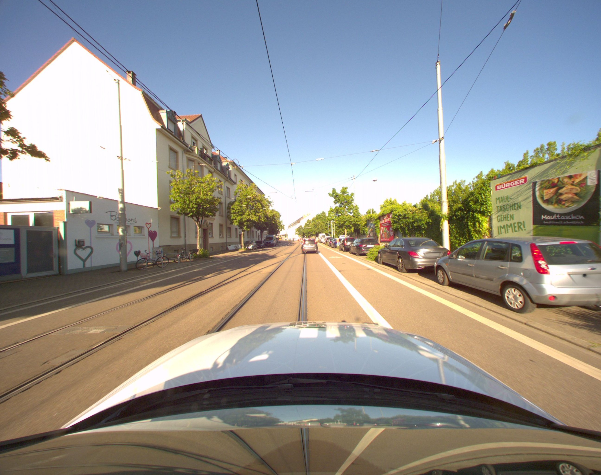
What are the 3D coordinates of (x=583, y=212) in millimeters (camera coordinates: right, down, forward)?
(7789, -652, 6284)

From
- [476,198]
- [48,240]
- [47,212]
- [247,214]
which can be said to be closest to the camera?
[476,198]

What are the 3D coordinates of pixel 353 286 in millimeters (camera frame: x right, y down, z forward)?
(1528, 1551, 7071)

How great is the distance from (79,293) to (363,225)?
26.8 meters

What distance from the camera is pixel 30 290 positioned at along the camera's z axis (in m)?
8.01

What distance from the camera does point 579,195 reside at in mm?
6332

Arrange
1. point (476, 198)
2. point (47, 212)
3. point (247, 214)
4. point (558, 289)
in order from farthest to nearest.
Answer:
point (247, 214) > point (47, 212) > point (476, 198) > point (558, 289)

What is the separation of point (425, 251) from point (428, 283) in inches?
68.6

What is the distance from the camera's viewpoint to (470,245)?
19.2 ft

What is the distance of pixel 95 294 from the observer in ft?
24.0

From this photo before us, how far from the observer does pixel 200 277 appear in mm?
9517

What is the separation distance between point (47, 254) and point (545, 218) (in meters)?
20.4

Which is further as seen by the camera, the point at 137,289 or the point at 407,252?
the point at 407,252

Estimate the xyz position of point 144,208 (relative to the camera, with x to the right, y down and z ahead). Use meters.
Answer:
(-12.09, -2.03, 16.94)

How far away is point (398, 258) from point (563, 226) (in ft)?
16.2

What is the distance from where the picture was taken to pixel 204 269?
12.5m

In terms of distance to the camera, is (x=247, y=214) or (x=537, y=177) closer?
(x=537, y=177)

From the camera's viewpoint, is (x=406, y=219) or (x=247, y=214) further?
(x=247, y=214)

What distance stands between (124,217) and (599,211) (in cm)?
1877

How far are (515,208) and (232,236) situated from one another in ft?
115

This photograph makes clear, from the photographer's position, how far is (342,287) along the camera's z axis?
22.3ft

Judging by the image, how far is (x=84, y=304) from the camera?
593 centimetres

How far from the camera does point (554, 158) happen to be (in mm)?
6717
